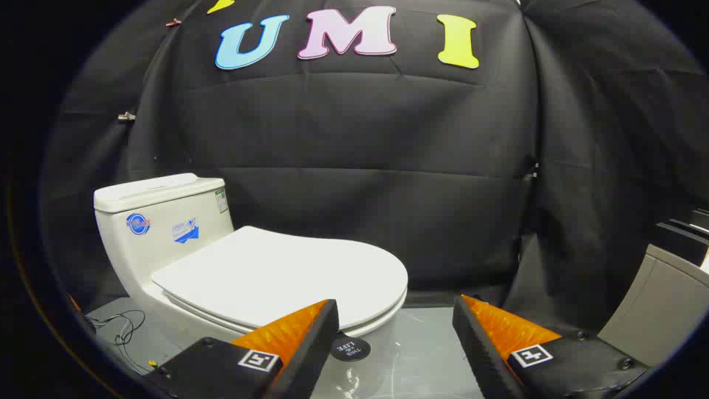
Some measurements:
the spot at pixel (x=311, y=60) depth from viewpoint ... 71.4 cm
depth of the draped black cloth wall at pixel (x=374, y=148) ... 75.2 cm
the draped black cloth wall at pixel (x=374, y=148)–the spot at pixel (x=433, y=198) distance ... 27.0 cm
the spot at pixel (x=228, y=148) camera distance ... 76.8 cm
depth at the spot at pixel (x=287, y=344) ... 9.2 cm
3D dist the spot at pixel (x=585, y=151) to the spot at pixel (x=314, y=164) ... 90.5 cm
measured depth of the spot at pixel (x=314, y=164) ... 76.8 cm
